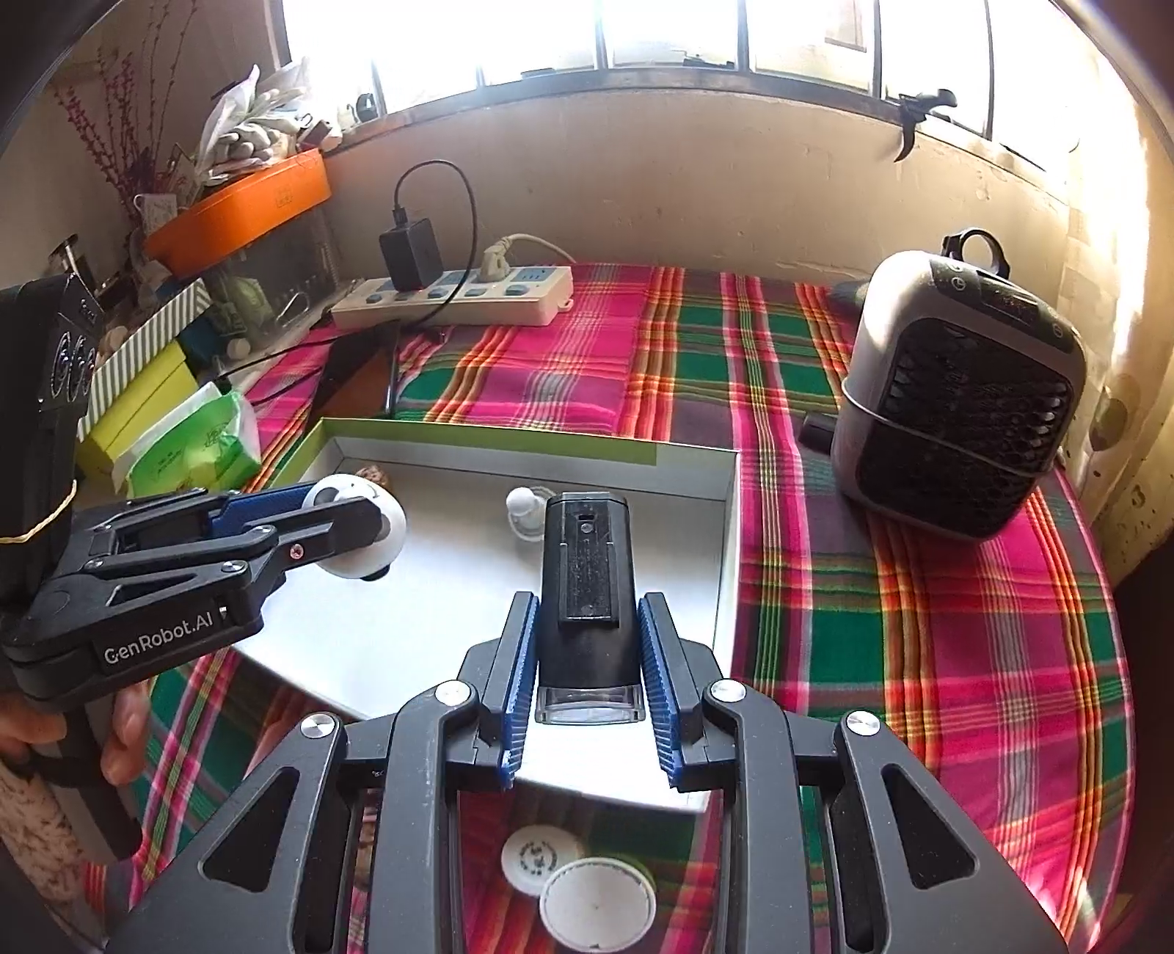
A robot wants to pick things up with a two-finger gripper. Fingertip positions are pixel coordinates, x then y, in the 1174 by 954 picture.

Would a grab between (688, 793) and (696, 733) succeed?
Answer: No

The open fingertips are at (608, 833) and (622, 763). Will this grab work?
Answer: Yes

